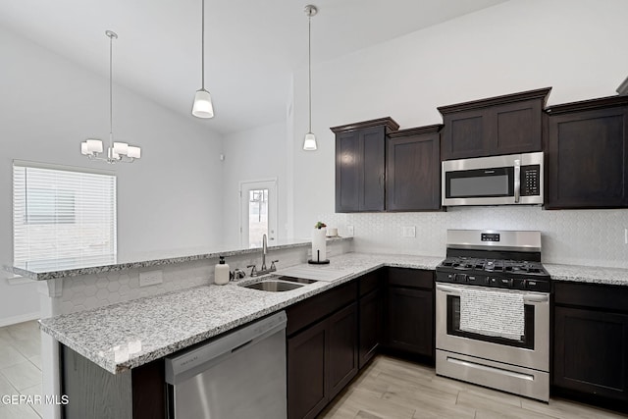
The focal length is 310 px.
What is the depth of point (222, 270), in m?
2.073
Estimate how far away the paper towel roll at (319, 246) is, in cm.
289.6
